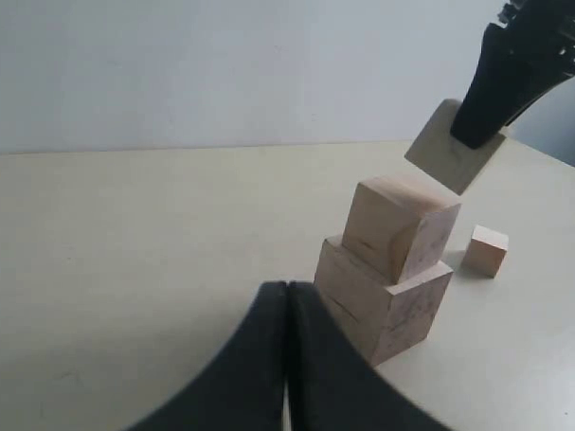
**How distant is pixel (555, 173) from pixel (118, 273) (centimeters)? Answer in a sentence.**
A straight line from pixel (118, 273) to pixel (555, 173) would be 82.5 cm long.

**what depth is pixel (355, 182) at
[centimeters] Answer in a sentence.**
From the lens, pixel (355, 182) is about 72.3 cm away.

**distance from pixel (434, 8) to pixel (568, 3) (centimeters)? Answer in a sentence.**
From pixel (434, 8) to pixel (568, 3) it is 61.9 cm.

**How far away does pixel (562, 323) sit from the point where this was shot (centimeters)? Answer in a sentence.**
Seen from the camera, pixel (562, 323) lies at a depth of 48.4 cm.

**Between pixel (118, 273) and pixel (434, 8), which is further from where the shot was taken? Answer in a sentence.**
As for pixel (434, 8) and pixel (118, 273), the farther away is pixel (434, 8).

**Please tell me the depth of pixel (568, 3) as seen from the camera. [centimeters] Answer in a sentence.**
Pixel (568, 3) lies at roughly 25.0 cm from the camera.

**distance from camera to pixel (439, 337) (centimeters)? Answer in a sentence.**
The depth of pixel (439, 337) is 43.5 cm.

